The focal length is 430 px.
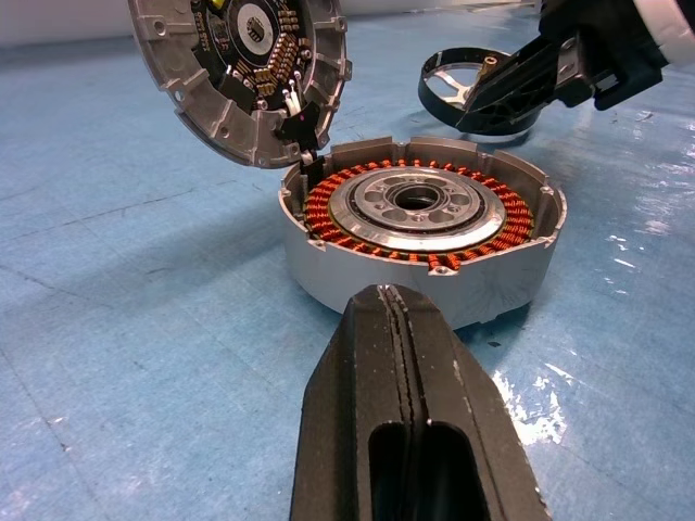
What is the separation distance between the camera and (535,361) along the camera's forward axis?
12.7cm

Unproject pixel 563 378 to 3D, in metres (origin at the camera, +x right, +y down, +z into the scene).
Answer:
(0.062, 0.033, 0.122)

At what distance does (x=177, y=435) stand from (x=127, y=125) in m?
0.24

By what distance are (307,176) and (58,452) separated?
116 millimetres

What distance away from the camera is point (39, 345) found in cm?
12.7

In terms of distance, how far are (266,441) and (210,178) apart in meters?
0.15

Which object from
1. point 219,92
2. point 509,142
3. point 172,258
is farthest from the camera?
point 509,142

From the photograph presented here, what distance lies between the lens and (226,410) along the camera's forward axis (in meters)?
0.11

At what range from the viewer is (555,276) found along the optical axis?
16.2 centimetres

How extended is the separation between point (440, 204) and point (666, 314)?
8.5cm

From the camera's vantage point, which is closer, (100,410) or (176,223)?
(100,410)

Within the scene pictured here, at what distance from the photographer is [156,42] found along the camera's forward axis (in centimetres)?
11.6

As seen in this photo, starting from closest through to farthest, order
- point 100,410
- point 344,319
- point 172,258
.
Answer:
point 344,319, point 100,410, point 172,258

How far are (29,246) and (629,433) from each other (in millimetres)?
210

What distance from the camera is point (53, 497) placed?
9.3 cm

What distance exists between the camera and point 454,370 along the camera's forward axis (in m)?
0.07

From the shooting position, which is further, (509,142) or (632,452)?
(509,142)

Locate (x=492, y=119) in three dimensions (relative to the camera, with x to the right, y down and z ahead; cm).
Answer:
(8.0, -7.9, 23.4)

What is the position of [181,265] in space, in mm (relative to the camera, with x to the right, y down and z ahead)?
(-62, 1, 160)

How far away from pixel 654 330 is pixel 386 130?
202 millimetres

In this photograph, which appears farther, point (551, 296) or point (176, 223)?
point (176, 223)

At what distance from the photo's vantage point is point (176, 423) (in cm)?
10.8

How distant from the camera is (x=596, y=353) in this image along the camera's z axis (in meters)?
0.13
